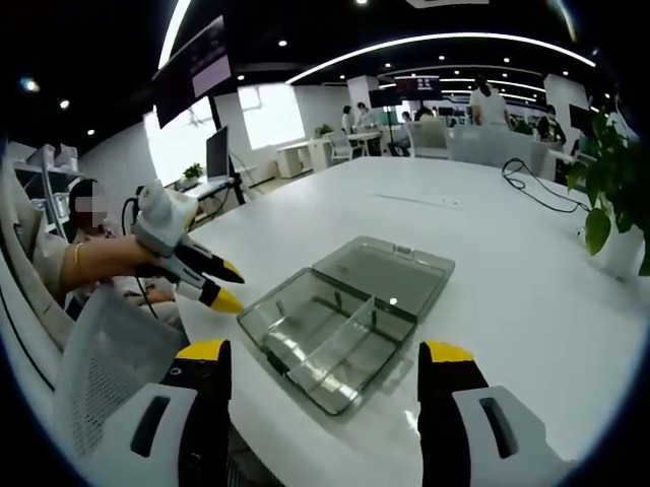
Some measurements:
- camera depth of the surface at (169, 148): 3.301 m.
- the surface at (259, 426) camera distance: 0.146 m.
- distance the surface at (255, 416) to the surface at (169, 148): 5.071 m.
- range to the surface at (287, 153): 4.407 m.
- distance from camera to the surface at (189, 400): 0.044 m.
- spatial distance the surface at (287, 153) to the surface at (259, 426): 4.893 m.
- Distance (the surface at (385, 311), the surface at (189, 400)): 0.193 m.
